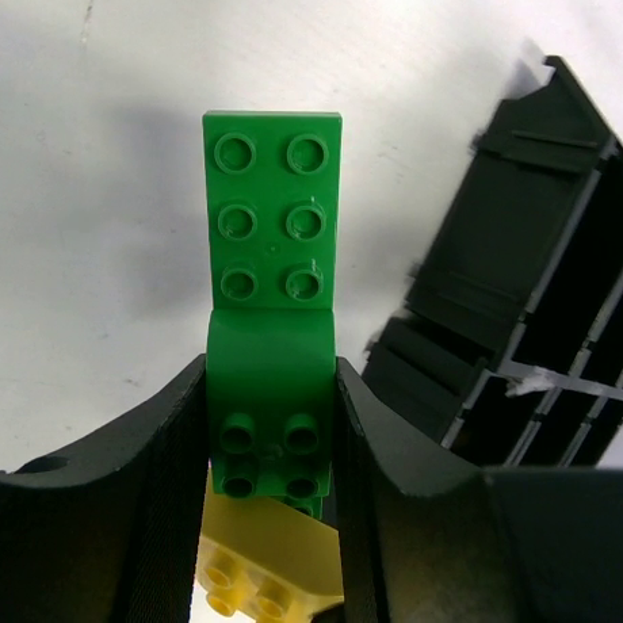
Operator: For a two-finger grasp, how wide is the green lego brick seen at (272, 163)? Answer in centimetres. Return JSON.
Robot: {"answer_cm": 3.0}
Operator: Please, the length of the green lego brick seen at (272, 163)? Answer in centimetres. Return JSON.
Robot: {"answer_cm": 4.7}
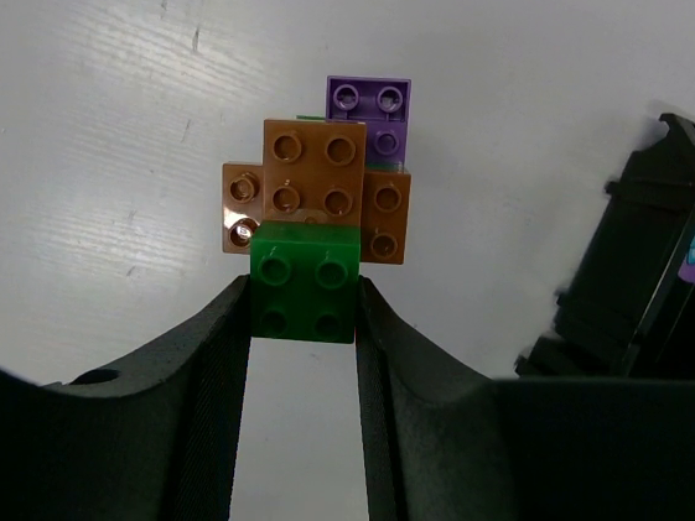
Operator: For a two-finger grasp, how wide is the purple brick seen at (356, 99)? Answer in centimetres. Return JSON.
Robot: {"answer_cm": 1.6}
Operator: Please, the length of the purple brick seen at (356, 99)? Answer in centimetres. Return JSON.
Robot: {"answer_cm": 3.0}
